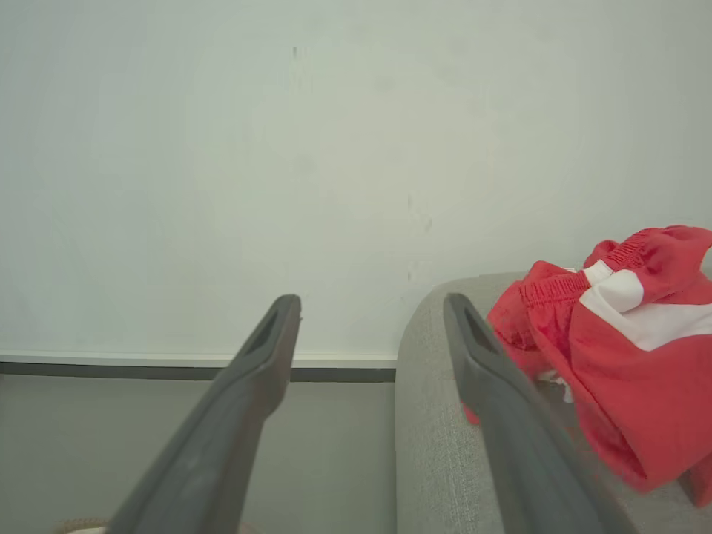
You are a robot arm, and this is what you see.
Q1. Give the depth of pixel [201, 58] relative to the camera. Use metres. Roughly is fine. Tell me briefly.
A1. From the lens, pixel [201, 58] is about 0.50 m away.

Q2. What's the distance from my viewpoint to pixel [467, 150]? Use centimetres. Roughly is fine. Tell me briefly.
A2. The estimated depth of pixel [467, 150] from the camera is 51 cm.

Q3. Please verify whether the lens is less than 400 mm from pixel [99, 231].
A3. No.

